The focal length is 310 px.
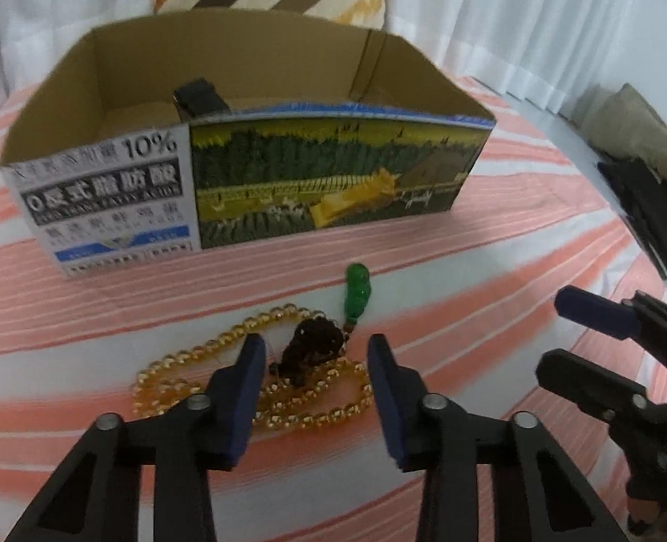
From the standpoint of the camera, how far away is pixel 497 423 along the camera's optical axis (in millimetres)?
71

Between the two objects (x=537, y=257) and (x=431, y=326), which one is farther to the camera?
(x=537, y=257)

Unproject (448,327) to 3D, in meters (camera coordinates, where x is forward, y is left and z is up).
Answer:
(0.169, -0.066, -0.033)

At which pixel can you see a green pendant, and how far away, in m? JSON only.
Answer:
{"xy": [358, 292], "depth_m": 0.165}

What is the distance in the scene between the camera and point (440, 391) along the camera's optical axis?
0.144m

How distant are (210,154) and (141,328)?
0.087 metres

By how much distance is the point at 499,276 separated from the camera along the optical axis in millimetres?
206

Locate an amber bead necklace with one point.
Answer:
(317,416)

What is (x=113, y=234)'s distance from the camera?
121 mm

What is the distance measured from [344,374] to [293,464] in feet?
0.155

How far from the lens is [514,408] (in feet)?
0.479

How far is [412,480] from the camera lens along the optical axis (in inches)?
4.51

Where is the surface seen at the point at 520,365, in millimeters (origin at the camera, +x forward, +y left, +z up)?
(164, -118, -59)

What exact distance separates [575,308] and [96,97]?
385 mm

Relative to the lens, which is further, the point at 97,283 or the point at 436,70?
the point at 436,70

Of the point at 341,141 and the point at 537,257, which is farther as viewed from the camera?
the point at 537,257

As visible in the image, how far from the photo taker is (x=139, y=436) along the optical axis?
62mm

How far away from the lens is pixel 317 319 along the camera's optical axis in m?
0.138

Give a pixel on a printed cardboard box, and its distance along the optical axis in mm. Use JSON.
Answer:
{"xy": [115, 201], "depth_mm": 107}

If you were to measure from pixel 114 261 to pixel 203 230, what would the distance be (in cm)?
5.3
